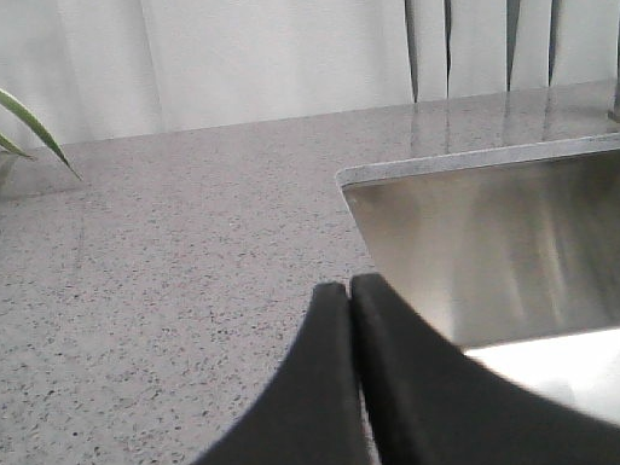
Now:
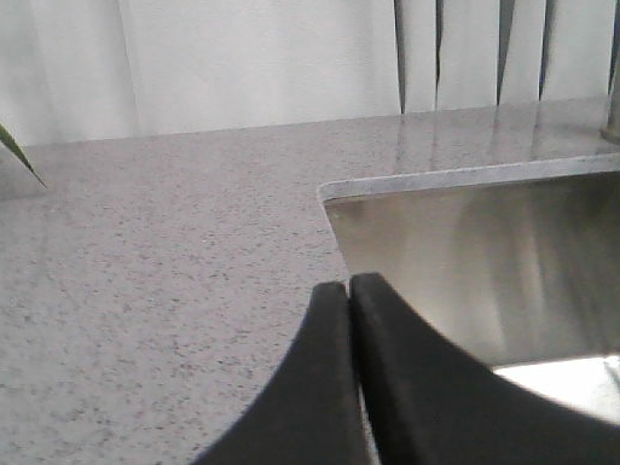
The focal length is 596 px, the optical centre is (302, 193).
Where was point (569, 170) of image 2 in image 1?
[578, 150]
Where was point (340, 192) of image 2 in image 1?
[356, 177]
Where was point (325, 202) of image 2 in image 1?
[343, 187]
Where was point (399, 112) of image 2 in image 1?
[412, 101]
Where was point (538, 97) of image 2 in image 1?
[547, 82]
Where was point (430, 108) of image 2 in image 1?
[442, 96]
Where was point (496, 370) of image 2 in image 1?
[516, 347]
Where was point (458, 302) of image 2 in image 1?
[475, 280]
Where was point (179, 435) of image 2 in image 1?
[220, 388]
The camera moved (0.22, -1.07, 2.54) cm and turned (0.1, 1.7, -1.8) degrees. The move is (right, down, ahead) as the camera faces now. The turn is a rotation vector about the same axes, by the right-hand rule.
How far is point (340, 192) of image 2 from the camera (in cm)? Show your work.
Match in image 1: (356, 177)
Lens distortion: small
With the camera's turn undone = (356, 177) rotated by (-0.1, -1.7, 1.8) degrees = (339, 179)
Shift in y = 179 − 192 = -13 px
Pixels from centre = 179 − 193 = -14 px
Depth = (focal length × move down − pixels from centre × move ahead) ÷ shift = (596 × (-1.07) − (-14) × 2.54) ÷ (-13) = (-637.72 − (-35.56)) ÷ (-13) = -602.16 ÷ (-13) = 46.3 cm
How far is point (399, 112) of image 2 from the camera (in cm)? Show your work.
Match in image 1: (412, 101)
Lens distortion: small
With the camera's turn undone = (412, 101) rotated by (-0.1, -1.7, 1.8) degrees = (397, 106)
Shift in y = 106 − 112 = -6 px, too small to triangulate
Estimated depth ≈ 63.2 cm
